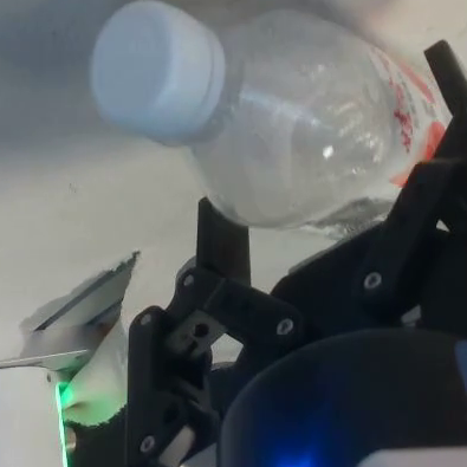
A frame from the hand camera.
Input: quick one: does the bottle move right or left to get to the white cap seen at (x=157, y=64)?
Output: left
Input: Assess: is the white cap seen at (x=157, y=64) narrow enough for a finger spread of 0.084m?
Output: yep
